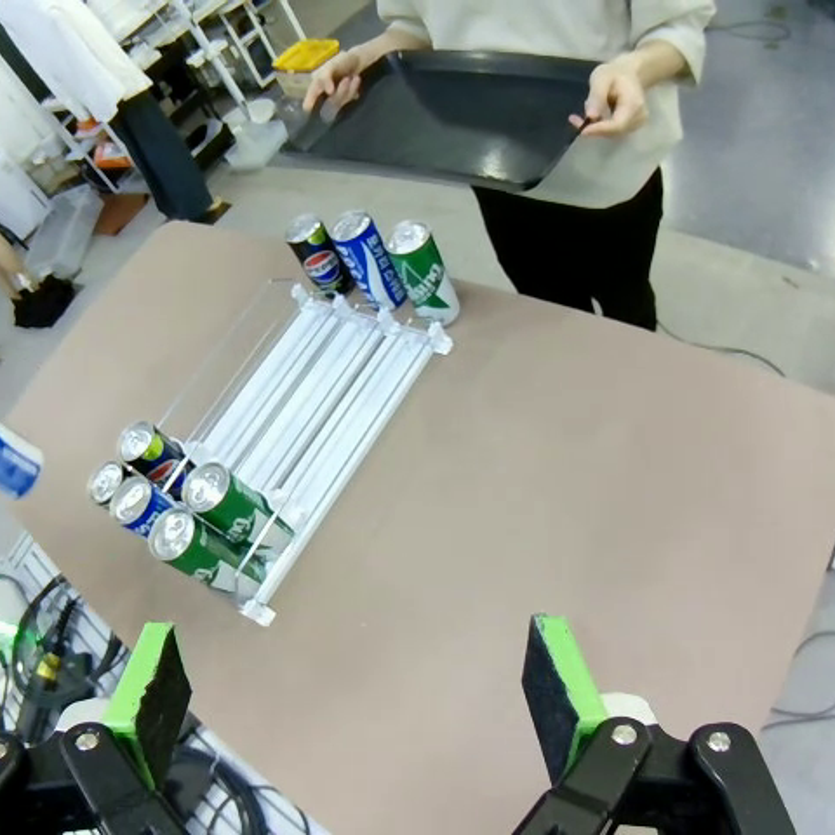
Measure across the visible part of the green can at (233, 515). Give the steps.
Physical size ≈ 4.9 cm
Edge pixels: (222, 530), (253, 491)
Apparent size = √((253 − 222)² + (530 − 491)²) = 50 px
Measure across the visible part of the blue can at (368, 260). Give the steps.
Physical size ≈ 13.1 cm
Edge pixels: (344, 213), (392, 308)
Apparent size = √((392 − 344)² + (308 − 213)²) = 106 px
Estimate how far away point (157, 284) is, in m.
1.042
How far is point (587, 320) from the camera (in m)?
0.670
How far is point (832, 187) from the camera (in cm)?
163.7
